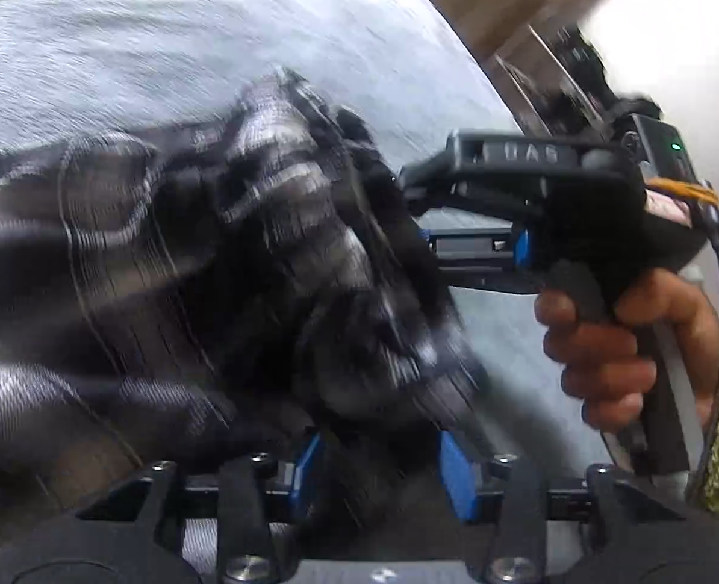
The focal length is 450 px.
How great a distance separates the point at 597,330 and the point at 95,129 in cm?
33.0

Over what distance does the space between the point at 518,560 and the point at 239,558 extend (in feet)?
0.144

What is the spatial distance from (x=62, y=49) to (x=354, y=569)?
0.404m

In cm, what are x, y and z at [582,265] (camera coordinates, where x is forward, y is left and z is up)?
(19.9, -10.7, 1.5)

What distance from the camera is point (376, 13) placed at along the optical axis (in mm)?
630

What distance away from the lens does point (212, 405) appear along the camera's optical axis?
0.180 metres

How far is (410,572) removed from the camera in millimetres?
57

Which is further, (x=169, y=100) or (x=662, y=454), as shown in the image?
(x=169, y=100)

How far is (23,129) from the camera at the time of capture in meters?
0.225

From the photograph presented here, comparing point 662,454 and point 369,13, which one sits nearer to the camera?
point 662,454

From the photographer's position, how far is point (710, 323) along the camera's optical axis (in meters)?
0.181

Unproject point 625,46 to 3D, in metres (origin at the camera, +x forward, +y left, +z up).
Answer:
(1.226, -0.930, 0.909)

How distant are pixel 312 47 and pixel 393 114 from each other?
0.123 m

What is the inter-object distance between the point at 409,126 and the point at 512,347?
26.9 cm

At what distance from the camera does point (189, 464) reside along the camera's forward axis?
0.165m

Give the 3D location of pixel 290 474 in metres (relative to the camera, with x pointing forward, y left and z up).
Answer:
(0.098, 0.017, -0.042)

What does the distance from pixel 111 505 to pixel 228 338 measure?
0.379ft

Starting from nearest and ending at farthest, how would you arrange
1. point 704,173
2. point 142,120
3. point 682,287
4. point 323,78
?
point 682,287, point 142,120, point 323,78, point 704,173

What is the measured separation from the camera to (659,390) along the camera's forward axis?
18.7cm

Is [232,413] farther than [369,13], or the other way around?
[369,13]

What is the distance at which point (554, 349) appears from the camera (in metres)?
0.204

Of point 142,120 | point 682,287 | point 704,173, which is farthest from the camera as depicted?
point 704,173

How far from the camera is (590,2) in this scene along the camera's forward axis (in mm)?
1289
